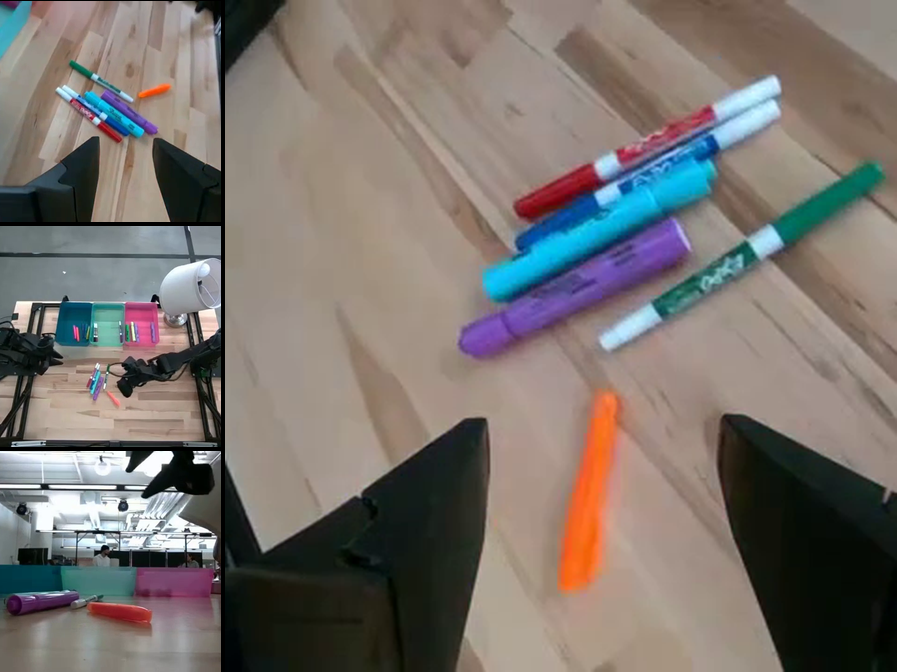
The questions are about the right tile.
Query: From the hand camera, give the short orange plastic marker at (x=585, y=489)'s vertical offset from the gripper centerline.
Result: 10.2cm down
Query: Give me the range from the camera to the short orange plastic marker at (x=585, y=489).
Result: 27.0cm
